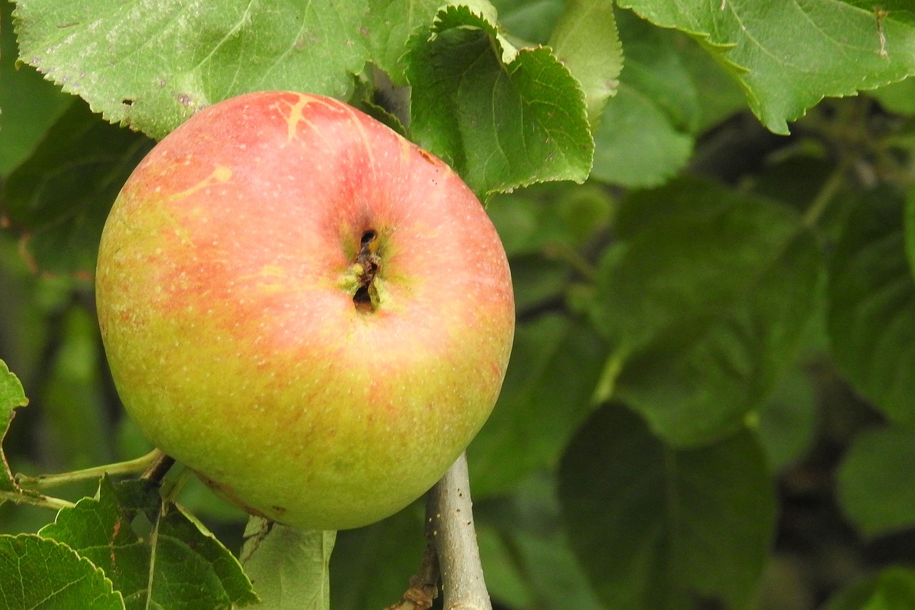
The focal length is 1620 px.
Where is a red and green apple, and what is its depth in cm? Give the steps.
Pixel: (304, 307)
Edges: (180, 128), (425, 488)
Apparent size = √((425 - 180)² + (488 - 128)²) = 435 px
Actual size ≈ 7.1 cm
Distance from the camera = focal length · actual size / apparent size = 1620 · 7.1 / 435 = 26.4 cm
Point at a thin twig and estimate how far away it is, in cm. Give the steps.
Pixel: (88, 473)
Edges: (17, 483), (162, 454)
Apparent size = √((162 - 17)² + (483 - 454)²) = 148 px
Actual size ≈ 2.6 cm
Distance from the camera = focal length · actual size / apparent size = 1620 · 2.6 / 148 = 28.5 cm
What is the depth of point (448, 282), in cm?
27.0
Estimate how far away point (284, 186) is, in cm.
26.3
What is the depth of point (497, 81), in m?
0.30
